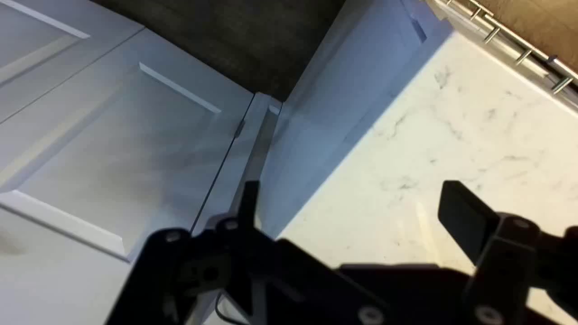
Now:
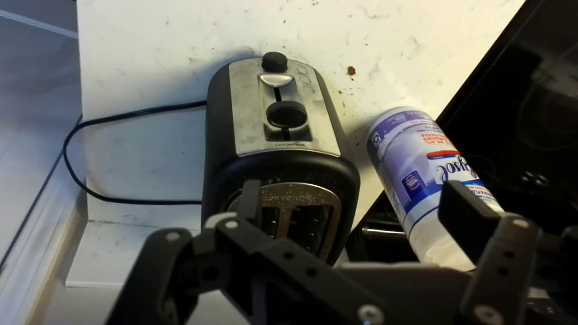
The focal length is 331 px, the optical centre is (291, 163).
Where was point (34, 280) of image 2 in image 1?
out of view
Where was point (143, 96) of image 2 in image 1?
hidden
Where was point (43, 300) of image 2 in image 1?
out of view
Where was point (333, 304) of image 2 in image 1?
on the gripper
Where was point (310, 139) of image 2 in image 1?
out of view
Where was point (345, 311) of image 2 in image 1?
on the gripper
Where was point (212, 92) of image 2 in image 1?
hidden
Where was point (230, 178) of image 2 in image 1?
out of view
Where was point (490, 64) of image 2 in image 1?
out of view
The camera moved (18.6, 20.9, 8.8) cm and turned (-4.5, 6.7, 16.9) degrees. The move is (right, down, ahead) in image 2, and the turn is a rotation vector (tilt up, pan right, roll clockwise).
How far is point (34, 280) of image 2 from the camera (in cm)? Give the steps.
In image 1: out of view, so can't triangulate
Estimated depth ≈ 46.9 cm
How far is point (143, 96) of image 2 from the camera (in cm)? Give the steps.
In image 1: hidden, so can't triangulate
Estimated depth ≈ 41.5 cm
